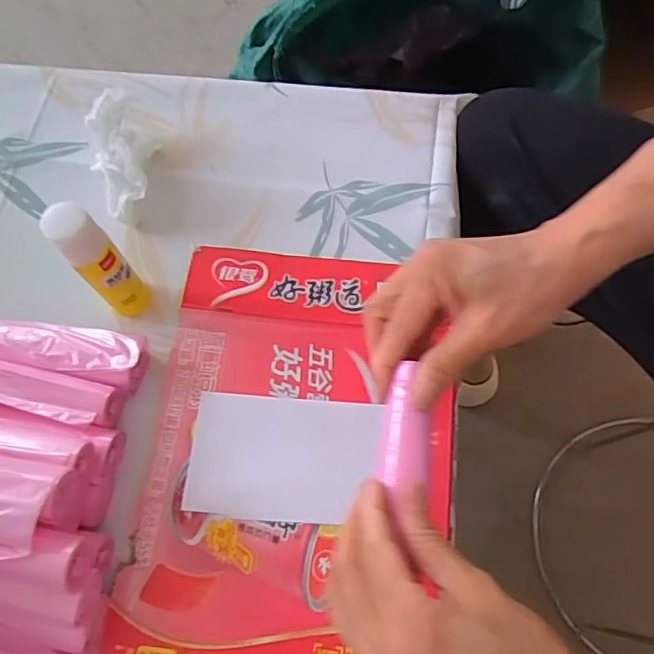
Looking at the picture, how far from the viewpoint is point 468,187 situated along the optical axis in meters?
0.456

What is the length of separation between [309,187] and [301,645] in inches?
12.70

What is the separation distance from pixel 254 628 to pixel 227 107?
1.304 ft

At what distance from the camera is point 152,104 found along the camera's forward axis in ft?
1.571

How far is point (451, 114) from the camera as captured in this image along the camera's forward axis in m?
0.471

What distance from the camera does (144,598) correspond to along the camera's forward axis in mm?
339

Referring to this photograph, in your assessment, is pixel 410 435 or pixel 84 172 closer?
pixel 410 435

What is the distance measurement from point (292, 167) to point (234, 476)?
0.246 meters

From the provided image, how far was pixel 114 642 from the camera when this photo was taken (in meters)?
0.331

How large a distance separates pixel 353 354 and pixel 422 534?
155 millimetres

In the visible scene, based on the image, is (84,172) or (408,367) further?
(84,172)

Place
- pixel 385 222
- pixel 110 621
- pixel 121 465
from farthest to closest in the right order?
pixel 385 222, pixel 121 465, pixel 110 621

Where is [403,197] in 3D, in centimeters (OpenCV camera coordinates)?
(6.1, -10.3, 44.1)

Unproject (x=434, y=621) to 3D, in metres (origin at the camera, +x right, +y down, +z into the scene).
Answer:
(0.043, 0.117, 0.222)

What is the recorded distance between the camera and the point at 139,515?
358mm

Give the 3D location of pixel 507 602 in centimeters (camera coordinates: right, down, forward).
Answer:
(7.7, 11.7, 23.7)

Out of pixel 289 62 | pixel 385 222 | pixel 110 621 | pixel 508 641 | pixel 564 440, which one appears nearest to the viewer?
pixel 508 641

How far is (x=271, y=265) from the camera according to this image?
1.371ft

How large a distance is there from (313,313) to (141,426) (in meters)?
0.143

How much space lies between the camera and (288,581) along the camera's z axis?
341 millimetres

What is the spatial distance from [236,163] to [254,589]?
0.318 meters

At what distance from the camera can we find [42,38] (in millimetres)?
1024

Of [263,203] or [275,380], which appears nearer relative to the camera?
[275,380]
